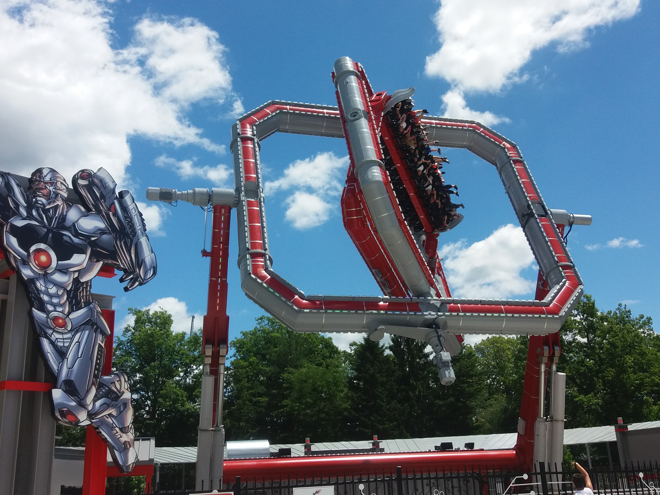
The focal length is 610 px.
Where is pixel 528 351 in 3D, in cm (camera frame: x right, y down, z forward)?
(673, 353, 2024)

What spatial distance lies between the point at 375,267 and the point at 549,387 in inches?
279

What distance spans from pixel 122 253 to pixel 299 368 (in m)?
40.8

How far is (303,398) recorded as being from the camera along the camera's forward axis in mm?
52447

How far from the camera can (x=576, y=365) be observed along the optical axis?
155ft

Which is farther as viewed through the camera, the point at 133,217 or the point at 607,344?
the point at 607,344

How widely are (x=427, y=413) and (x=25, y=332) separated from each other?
39970 millimetres

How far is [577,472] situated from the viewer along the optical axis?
11.0 m

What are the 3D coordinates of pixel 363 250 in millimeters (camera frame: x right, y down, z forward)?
(1098, 91, 19673)

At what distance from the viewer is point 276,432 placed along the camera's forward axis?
175 feet

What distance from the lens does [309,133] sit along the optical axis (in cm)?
2076

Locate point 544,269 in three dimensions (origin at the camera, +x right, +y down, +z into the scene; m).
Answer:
(6.94, 0.70, 19.31)

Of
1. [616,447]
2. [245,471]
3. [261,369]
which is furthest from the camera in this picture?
[261,369]

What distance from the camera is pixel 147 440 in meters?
22.9

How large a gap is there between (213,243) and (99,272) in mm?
3262

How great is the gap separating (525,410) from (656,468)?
684 centimetres

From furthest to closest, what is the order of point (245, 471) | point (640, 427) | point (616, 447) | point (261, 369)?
point (261, 369) > point (616, 447) > point (640, 427) > point (245, 471)

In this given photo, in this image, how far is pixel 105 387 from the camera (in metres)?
16.7

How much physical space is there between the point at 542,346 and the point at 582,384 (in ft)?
103

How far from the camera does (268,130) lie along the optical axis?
19739 mm

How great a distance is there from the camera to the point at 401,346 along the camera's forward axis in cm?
5407

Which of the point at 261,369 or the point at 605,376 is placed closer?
the point at 605,376

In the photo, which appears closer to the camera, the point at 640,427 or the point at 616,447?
the point at 640,427
